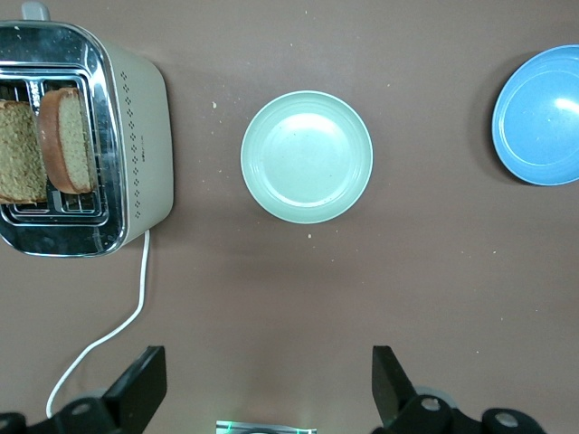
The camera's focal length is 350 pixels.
| depth of the mint-green plate at column 307, row 157 | 547 mm |
| depth of point column 128, row 146 | 391 mm |
| depth of the blue plate at column 540, row 115 | 524 mm |
| depth of point column 99, row 408 | 104 mm |
| depth of the beige toaster at column 140, row 136 | 423 mm |
